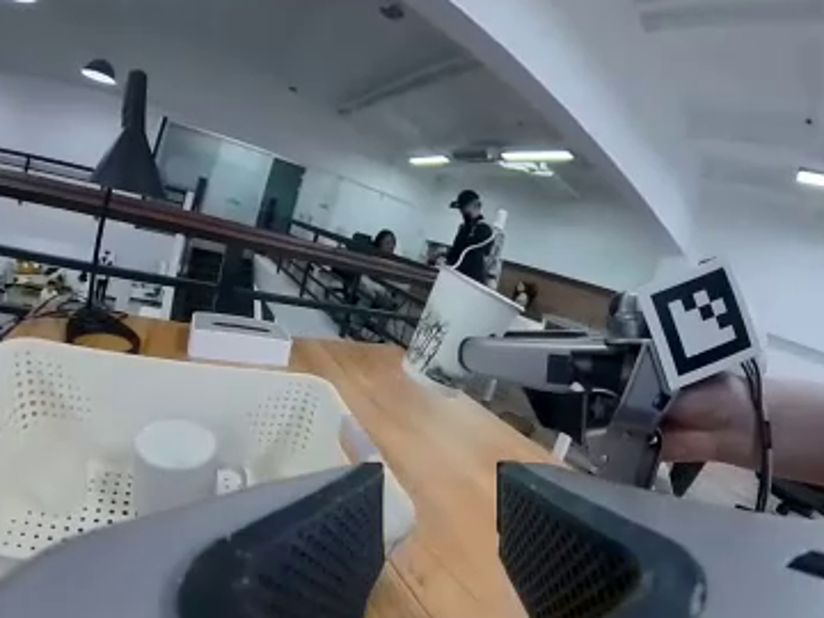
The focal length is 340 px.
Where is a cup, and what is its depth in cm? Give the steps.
Pixel: (465, 310)
Edge pixels: (429, 388), (483, 287)
Apparent size = sqrt((483 - 429)^2 + (388 - 287)^2) = 115 px
Real size: about 8.6 cm
Depth = focal length * real size / apparent size = 340 * 8.6 / 115 = 25.4 cm
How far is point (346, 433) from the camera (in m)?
0.33
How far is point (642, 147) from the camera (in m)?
2.54
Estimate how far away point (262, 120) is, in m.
4.92
